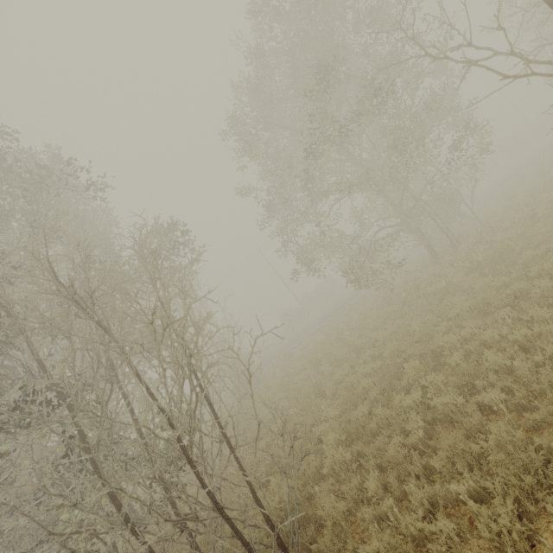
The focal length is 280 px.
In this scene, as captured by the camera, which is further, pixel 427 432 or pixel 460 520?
pixel 427 432

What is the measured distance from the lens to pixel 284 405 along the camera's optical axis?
1196 cm

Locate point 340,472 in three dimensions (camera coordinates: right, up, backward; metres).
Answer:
(1.34, -4.13, -5.84)

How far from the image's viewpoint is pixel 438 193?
17125 millimetres

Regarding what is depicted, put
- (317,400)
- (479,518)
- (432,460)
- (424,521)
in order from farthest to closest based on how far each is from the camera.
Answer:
(317,400)
(432,460)
(424,521)
(479,518)

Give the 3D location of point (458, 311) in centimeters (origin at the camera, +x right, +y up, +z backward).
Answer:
(550, -106, -836)

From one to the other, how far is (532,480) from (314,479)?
14.6ft

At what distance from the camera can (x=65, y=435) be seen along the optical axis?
207 inches

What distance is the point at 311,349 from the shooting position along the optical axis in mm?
16828

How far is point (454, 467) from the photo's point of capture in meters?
4.39

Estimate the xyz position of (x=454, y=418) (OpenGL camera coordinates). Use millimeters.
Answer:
(3336, -2671, -5195)

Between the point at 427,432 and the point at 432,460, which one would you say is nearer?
the point at 432,460

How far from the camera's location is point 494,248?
38.3 ft

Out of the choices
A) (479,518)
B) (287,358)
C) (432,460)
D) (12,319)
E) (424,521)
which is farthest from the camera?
(287,358)

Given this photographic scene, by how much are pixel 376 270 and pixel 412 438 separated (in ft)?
31.7

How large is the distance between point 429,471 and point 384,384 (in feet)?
9.33

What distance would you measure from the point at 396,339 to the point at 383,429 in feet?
15.2

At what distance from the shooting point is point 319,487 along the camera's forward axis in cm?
594

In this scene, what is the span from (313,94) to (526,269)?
30.1 ft

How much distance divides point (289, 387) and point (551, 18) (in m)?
26.6

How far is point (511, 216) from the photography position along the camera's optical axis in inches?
540

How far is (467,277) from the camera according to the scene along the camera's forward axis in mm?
10516

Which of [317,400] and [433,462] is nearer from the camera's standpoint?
[433,462]
